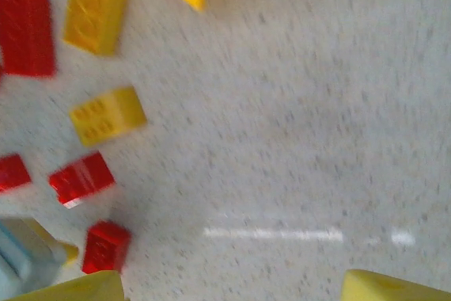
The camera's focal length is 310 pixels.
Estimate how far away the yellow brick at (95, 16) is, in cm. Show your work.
Physical span ≈ 3.7 cm
Edges: (68, 11), (122, 21)
Span in pixels = √((122 − 68)² + (21 − 11)²) = 55 px
Distance from the camera = focal length × physical span ÷ span in pixels = 310 × 3.7 ÷ 55 = 20.9 cm
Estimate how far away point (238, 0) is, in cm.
20.2
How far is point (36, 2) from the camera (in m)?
0.228
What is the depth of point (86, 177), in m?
0.257
